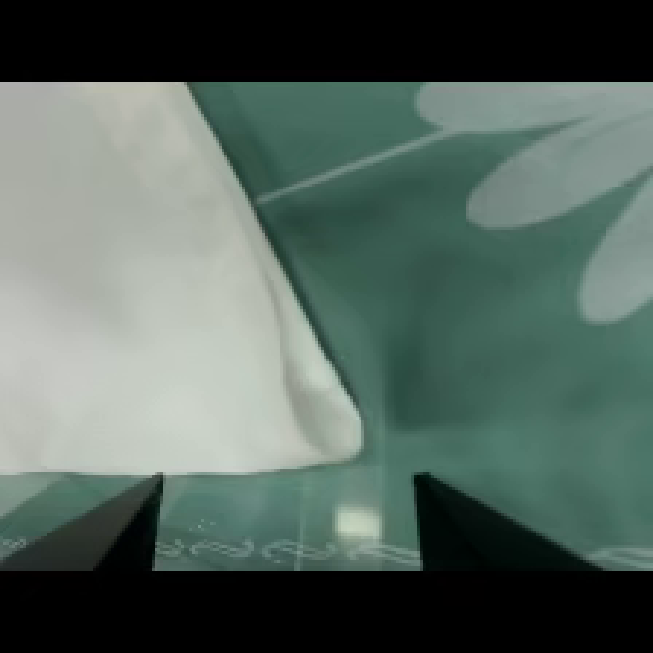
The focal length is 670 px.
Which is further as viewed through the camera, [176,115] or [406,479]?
[406,479]

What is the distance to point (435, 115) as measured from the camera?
0.130m

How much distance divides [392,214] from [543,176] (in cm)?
3.2

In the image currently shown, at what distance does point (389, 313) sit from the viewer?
6.59 inches

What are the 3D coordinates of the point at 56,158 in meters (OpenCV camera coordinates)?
(-0.058, -0.053, 0.173)

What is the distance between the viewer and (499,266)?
0.147 metres

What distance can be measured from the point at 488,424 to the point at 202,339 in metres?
0.085

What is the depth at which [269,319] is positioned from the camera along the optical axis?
0.597ft

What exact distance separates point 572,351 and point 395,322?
0.042 metres

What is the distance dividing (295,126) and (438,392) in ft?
0.260

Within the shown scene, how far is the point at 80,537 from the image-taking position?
14.6 centimetres

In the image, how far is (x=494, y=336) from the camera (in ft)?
0.526

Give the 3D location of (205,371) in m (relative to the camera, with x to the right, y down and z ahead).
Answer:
(-0.024, 0.003, 0.207)

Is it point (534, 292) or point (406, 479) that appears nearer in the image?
point (534, 292)

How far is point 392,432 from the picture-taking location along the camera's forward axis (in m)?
0.197

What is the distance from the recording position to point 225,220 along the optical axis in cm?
16.5

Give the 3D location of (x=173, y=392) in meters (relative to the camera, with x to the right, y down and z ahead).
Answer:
(-0.036, 0.010, 0.221)

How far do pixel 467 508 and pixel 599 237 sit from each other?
72 millimetres

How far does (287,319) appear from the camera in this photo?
179mm

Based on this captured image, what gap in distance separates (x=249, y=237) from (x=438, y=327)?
5.2cm

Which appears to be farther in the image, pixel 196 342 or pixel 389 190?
pixel 196 342
